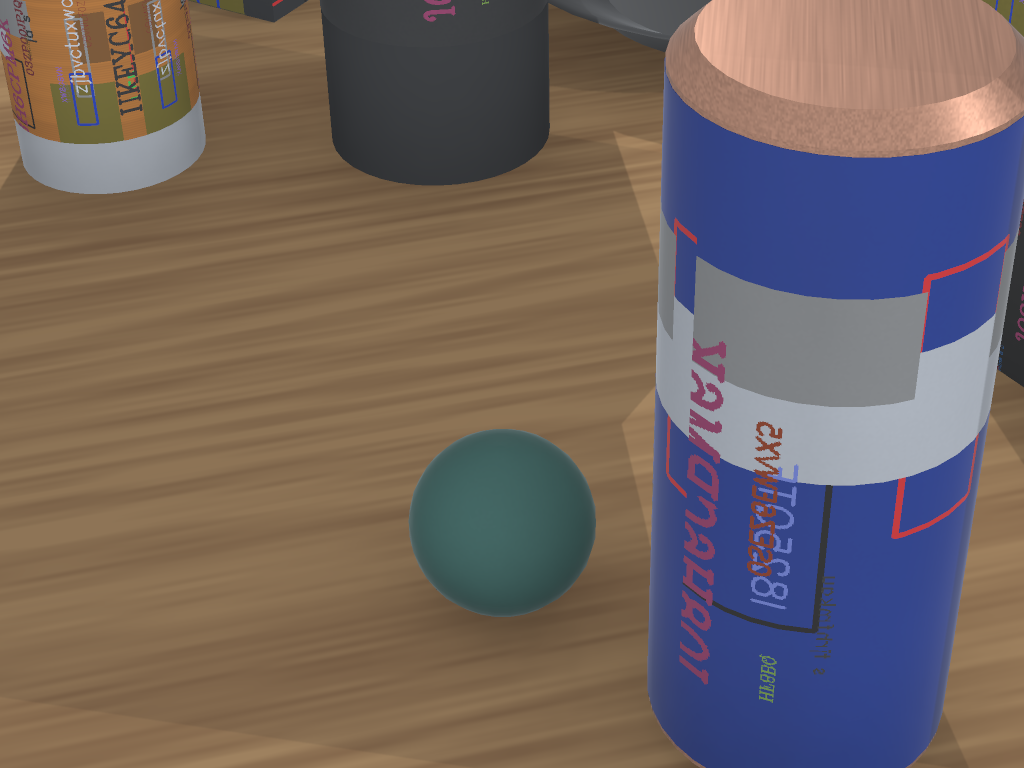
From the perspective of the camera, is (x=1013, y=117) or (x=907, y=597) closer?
(x=1013, y=117)

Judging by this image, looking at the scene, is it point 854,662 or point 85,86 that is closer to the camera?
point 854,662

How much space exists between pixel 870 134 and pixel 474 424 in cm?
18.1

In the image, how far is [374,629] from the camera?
1.207 feet

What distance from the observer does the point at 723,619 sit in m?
0.31

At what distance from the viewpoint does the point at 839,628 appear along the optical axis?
30.2 cm

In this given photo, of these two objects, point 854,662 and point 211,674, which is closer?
point 854,662

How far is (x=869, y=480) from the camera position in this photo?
285mm

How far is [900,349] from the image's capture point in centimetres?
27.1

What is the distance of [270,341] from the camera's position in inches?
17.60

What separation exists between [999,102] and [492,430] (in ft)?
0.44

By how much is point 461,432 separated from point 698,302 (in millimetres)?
145

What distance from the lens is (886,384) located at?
0.901 ft

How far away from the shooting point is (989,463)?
405mm

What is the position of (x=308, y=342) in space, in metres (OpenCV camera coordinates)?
(-0.047, -0.010, 0.446)

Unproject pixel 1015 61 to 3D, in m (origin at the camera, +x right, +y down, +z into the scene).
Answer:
(0.069, -0.044, 0.263)

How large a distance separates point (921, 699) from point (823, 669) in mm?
24
